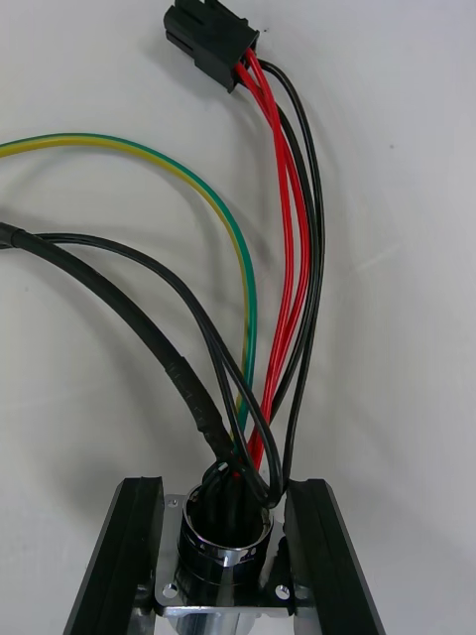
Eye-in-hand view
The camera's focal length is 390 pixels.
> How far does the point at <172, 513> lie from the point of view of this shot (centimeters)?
9.8 cm
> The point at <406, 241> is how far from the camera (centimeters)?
11.8 cm
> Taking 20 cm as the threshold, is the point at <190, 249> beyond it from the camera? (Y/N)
N
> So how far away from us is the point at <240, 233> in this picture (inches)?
4.7 in
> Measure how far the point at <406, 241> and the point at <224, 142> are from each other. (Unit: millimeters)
64 mm
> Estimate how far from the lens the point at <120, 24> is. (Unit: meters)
0.123 m
